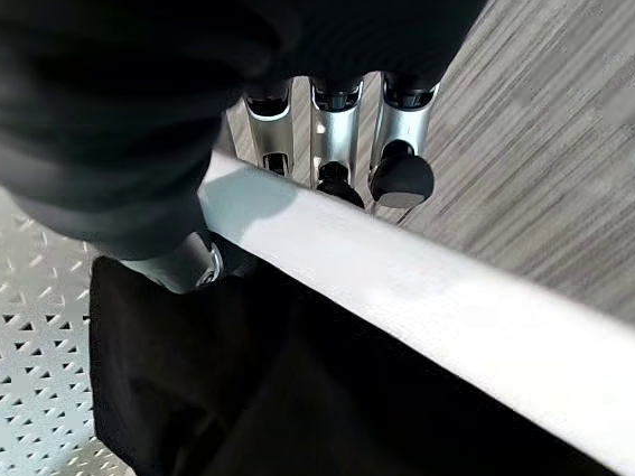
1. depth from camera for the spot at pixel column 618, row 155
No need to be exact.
0.59 m
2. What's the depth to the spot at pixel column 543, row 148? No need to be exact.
0.67 m
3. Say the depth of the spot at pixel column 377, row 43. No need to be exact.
0.07 m
